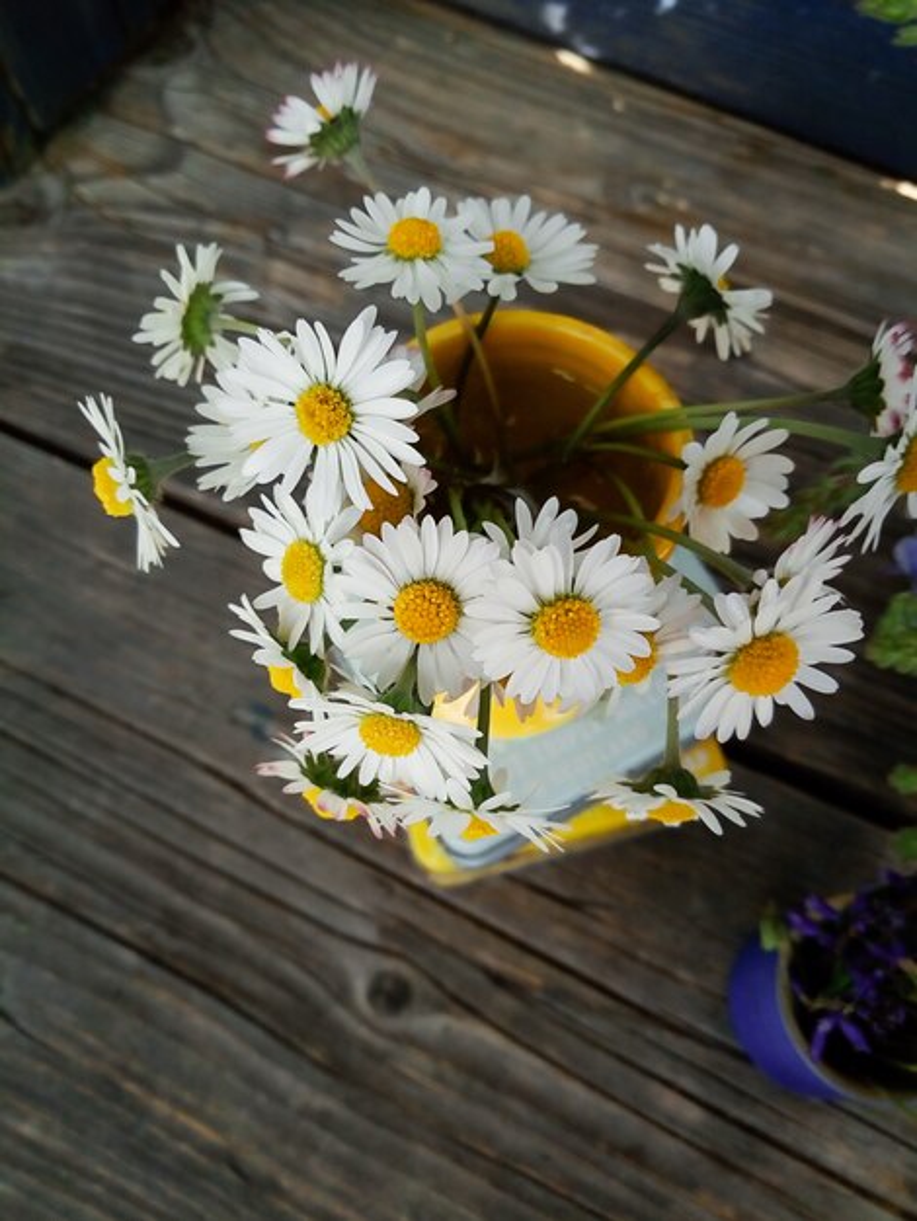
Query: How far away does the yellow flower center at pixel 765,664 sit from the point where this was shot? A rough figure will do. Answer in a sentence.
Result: The yellow flower center at pixel 765,664 has a depth from the camera of 9 inches.
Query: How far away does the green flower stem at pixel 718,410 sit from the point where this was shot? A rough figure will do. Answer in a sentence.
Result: The green flower stem at pixel 718,410 has a depth from the camera of 10 inches.
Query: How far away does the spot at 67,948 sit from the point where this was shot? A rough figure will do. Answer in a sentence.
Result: The spot at 67,948 has a depth from the camera of 14 inches.
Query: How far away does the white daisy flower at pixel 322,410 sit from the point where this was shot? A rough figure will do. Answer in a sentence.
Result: The white daisy flower at pixel 322,410 has a depth from the camera of 9 inches.
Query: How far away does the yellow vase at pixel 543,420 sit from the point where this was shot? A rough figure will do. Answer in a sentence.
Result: The yellow vase at pixel 543,420 has a depth from the camera of 11 inches.
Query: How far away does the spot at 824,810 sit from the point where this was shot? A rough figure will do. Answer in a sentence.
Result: The spot at 824,810 has a depth from the camera of 14 inches.
